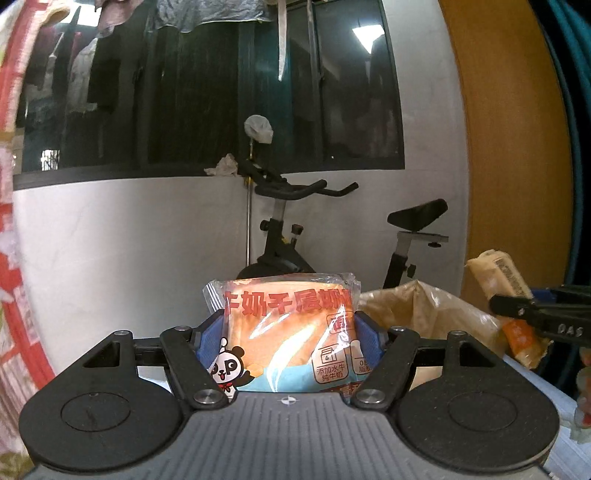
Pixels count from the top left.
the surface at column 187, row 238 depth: 128 cm.
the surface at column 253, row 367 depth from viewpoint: 12 cm.
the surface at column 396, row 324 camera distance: 39 cm.
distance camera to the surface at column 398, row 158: 118 cm.
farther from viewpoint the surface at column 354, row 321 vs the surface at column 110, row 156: The surface at column 110, row 156.
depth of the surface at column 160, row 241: 115 cm.
